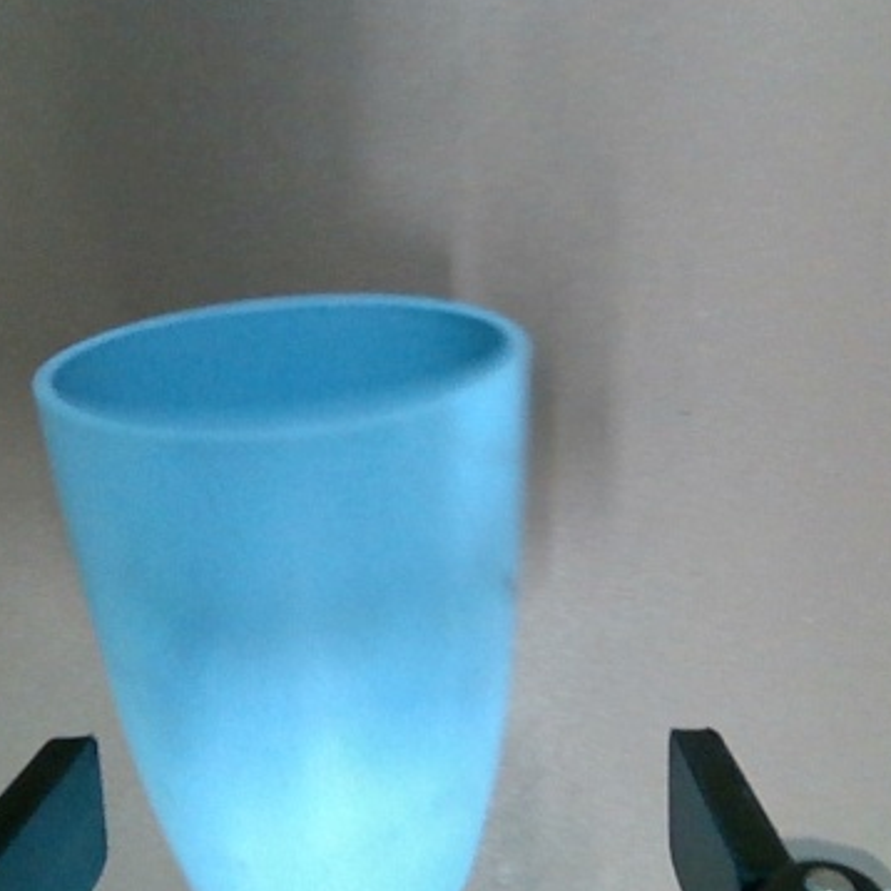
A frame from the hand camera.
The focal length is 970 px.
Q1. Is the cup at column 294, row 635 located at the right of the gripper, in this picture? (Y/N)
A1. N

